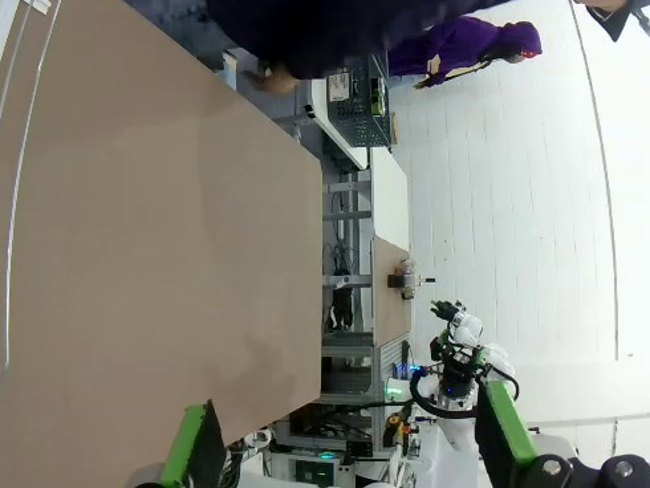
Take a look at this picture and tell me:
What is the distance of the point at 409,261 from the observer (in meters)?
3.391

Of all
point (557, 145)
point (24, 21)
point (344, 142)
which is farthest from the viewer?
point (557, 145)

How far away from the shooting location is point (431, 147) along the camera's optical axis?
4480mm

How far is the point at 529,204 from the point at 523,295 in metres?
0.814

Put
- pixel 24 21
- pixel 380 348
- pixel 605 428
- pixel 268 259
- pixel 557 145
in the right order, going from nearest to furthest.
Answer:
pixel 24 21 → pixel 268 259 → pixel 380 348 → pixel 605 428 → pixel 557 145

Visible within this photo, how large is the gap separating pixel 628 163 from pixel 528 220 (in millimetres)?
1104

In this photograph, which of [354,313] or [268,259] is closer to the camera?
[268,259]

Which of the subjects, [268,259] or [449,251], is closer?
[268,259]

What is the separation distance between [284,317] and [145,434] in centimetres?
46.9

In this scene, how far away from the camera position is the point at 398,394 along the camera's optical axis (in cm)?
277.2

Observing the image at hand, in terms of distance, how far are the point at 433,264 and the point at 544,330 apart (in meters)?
1.189

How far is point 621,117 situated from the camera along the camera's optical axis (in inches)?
148.55

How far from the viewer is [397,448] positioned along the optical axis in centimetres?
274.5

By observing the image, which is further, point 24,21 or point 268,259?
point 268,259

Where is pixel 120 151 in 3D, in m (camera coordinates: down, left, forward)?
(-0.111, 0.242, 0.527)

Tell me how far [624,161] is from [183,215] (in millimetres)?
4286

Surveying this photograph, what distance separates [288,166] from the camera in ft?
3.363

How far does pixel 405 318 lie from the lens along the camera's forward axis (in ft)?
10.966

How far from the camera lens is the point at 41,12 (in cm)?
39.5

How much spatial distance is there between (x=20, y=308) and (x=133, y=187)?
0.707 feet

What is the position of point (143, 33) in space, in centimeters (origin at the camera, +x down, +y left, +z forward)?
(-27.8, 23.8, 56.1)

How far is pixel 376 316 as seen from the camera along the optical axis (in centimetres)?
270.1

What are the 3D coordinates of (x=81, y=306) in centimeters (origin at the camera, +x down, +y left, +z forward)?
(6.4, 25.7, 46.0)
